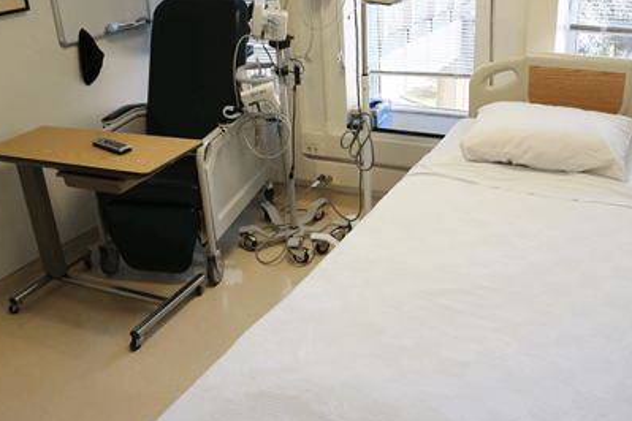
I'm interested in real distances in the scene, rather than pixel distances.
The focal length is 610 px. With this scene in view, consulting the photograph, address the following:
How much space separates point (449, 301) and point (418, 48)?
2.21 metres

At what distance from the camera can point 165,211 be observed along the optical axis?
2.75 metres

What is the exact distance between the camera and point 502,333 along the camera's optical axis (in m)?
1.48

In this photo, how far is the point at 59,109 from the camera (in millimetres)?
3158

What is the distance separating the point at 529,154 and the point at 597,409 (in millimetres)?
1312

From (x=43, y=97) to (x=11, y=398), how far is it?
4.80 ft

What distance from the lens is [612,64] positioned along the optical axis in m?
2.55

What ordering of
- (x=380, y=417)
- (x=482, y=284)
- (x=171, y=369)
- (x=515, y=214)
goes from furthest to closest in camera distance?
(x=171, y=369)
(x=515, y=214)
(x=482, y=284)
(x=380, y=417)

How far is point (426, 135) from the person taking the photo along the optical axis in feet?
11.2

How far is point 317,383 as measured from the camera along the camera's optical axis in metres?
1.36

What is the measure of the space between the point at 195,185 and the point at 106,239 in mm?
615

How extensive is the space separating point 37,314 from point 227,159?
3.72 feet

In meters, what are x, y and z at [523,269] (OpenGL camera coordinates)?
(0.61, -0.17, -1.74)

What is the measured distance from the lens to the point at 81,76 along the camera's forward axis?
3.26 meters

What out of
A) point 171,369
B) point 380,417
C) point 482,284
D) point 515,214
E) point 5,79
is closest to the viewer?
point 380,417

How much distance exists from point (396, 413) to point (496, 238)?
2.80 ft

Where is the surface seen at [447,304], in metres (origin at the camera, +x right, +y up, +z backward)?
(0.35, -0.25, -1.61)

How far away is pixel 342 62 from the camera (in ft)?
11.5

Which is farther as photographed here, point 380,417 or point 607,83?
point 607,83

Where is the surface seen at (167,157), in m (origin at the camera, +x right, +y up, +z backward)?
(-0.60, 0.21, -2.49)

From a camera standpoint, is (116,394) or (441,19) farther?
(441,19)

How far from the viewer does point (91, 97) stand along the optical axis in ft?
10.9

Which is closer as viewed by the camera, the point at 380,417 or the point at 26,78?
the point at 380,417
